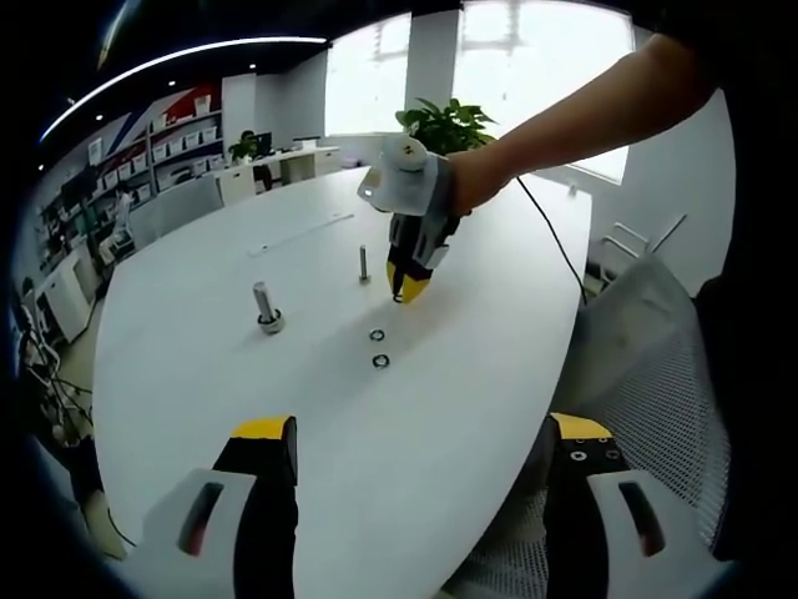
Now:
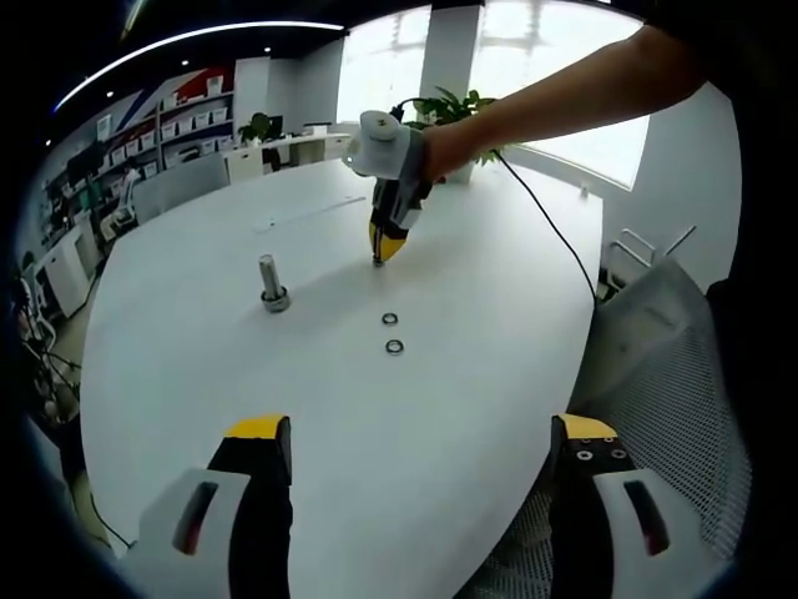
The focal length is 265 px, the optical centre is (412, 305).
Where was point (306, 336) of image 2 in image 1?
[300, 356]
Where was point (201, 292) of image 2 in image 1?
[201, 318]
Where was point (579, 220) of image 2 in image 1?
[568, 218]
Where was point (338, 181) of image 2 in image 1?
[328, 198]
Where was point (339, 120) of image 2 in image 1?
[328, 133]
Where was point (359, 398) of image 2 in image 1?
[351, 411]
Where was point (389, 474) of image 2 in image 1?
[380, 480]
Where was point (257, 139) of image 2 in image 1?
[248, 156]
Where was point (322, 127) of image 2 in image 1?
[311, 142]
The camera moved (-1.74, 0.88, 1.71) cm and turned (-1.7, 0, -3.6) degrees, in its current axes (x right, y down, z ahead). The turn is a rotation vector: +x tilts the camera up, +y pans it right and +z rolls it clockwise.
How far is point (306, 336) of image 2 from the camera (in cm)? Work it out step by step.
Same point in image 1: (300, 356)
Lens distortion: too large to triangulate
Estimated depth ≈ 26.3 cm
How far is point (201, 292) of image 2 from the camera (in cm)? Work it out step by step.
Same point in image 1: (201, 318)
Lens distortion: too large to triangulate
Estimated depth ≈ 29.7 cm
